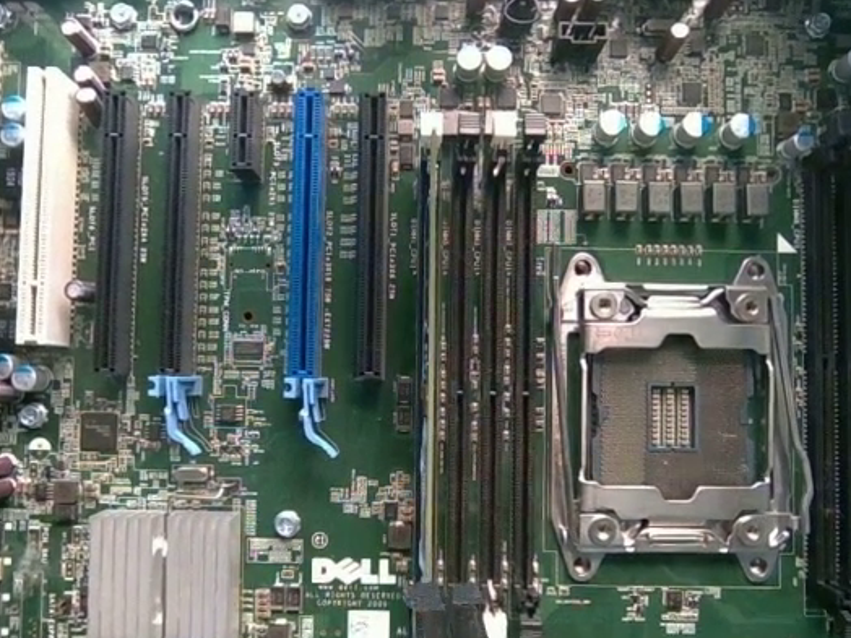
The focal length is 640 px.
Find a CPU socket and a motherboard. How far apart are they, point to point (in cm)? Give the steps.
CPU socket: at (678, 452), depth ≈ 20.2 cm
Motherboard: at (388, 293), depth ≈ 20.7 cm
Difference in the image plane ≈ 10.5 cm
Depth difference = 20.7 - 20.2 = 0.5 cm
Distance = √(difference in the image plane² + depth difference²) = √(10.5² + 0.5²) = 10.5 cm
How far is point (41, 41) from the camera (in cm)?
21.1
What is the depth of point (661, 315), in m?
0.20
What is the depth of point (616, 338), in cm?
19.8
